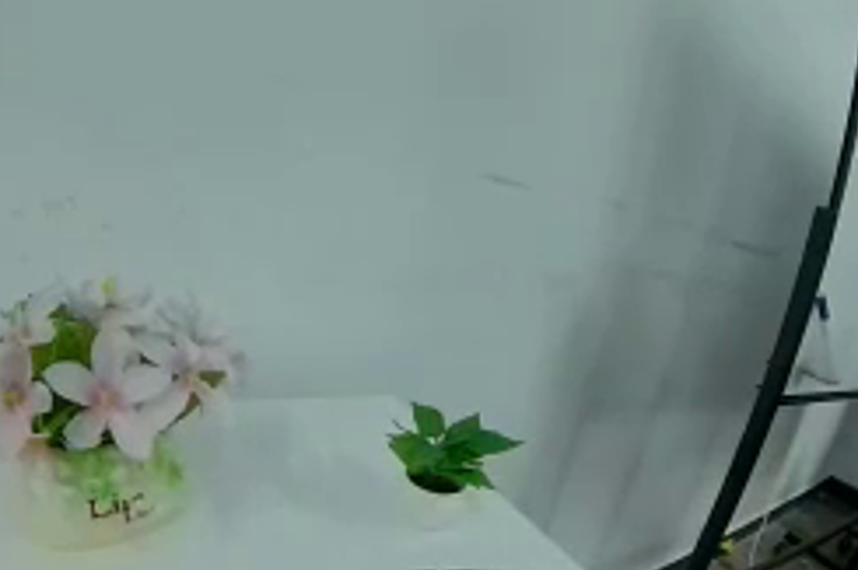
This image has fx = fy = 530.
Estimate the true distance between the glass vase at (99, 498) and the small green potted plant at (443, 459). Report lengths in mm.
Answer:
Just about 258 mm.
